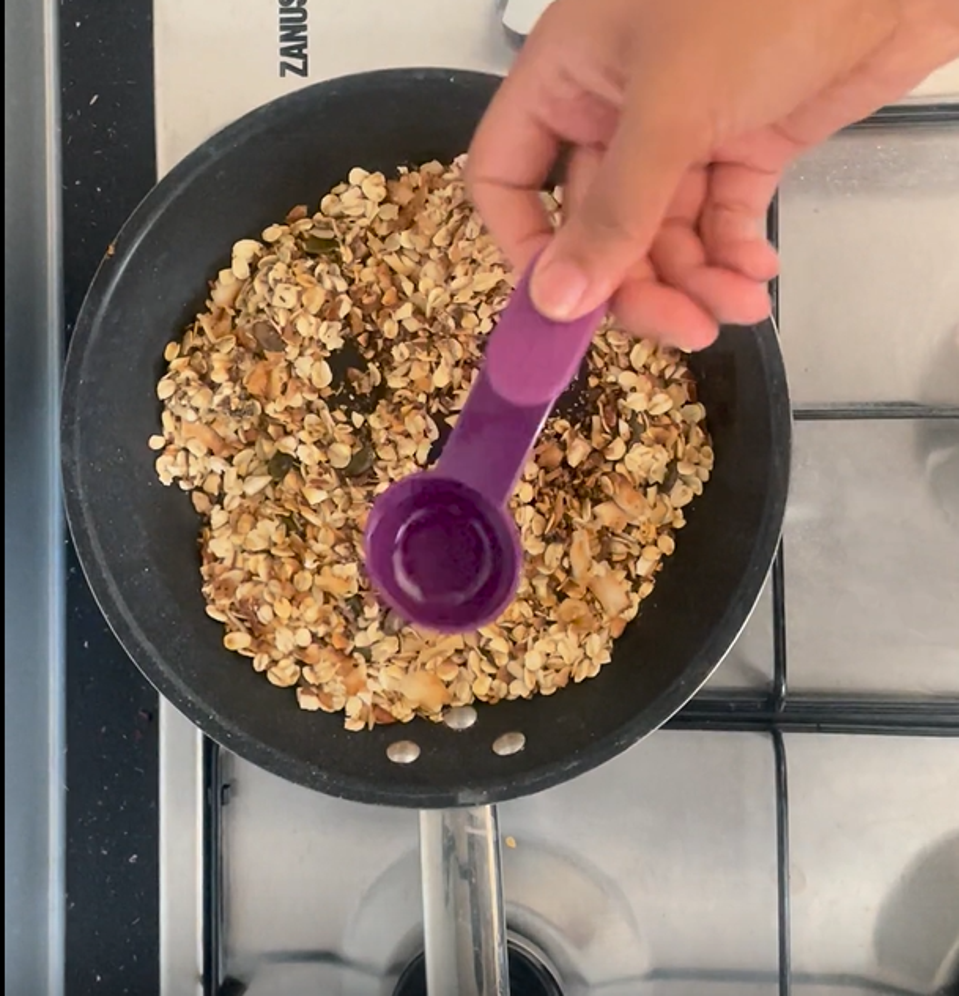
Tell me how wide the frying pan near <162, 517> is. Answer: 24.1 cm
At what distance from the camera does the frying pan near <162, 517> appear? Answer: 56.9 cm
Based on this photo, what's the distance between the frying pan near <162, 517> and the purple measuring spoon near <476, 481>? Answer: 13.1 cm
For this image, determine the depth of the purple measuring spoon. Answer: 50.0 cm
